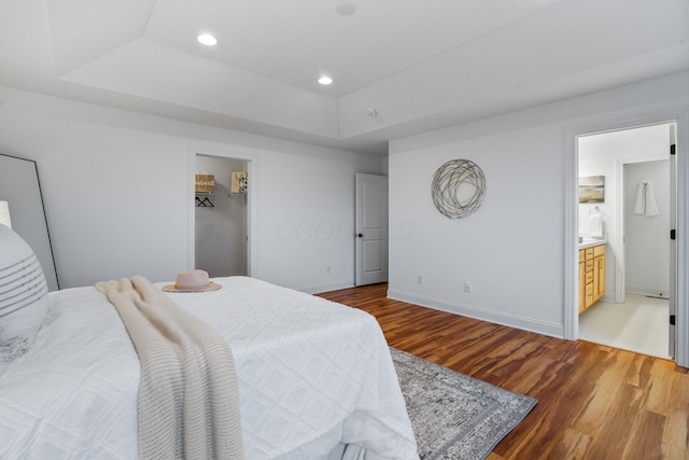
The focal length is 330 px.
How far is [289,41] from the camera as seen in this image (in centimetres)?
291

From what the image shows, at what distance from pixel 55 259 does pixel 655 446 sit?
15.4 ft

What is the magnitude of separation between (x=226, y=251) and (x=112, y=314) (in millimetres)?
4449

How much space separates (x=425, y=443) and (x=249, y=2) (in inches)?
119

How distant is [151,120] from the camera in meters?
3.71

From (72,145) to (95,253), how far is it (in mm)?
1083

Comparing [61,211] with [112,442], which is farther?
[61,211]

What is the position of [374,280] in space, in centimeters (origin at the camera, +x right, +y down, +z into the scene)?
(53, 91, 599)

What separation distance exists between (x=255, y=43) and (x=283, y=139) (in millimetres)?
1876

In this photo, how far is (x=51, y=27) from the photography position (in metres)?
2.20

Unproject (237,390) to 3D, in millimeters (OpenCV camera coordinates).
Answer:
(-324, 486, 1009)

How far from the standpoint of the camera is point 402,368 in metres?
2.53

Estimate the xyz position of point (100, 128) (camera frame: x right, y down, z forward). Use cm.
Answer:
(-251, -104, 342)

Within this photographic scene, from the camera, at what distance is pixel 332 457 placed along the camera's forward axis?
1424mm

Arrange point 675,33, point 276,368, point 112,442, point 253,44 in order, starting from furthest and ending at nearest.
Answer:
1. point 253,44
2. point 675,33
3. point 276,368
4. point 112,442

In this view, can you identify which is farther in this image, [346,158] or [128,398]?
[346,158]

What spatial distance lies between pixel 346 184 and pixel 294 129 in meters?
1.59

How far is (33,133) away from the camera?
3.10 metres

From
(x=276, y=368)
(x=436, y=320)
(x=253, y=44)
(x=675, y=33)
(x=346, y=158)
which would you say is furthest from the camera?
(x=346, y=158)

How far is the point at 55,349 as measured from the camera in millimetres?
1046

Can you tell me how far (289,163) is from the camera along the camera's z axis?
4.88m

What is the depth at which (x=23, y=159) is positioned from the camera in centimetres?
298

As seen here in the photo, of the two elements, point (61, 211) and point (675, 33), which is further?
point (61, 211)
